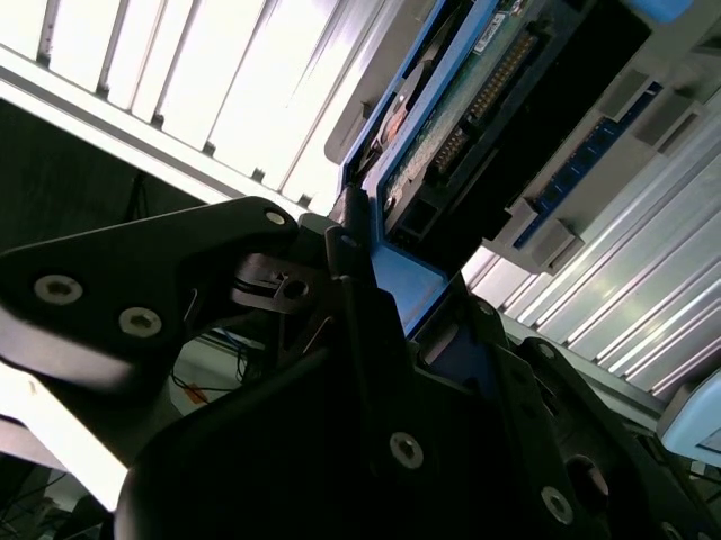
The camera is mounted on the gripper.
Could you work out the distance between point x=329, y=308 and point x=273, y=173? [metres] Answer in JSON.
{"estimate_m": 0.263}

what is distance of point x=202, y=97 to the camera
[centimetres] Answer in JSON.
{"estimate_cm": 31.0}

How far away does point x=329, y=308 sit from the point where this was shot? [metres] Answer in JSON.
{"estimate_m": 0.095}

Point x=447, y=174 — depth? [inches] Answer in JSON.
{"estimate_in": 4.8}

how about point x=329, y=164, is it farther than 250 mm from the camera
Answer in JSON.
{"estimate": true}

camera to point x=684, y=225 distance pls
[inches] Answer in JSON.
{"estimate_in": 13.8}

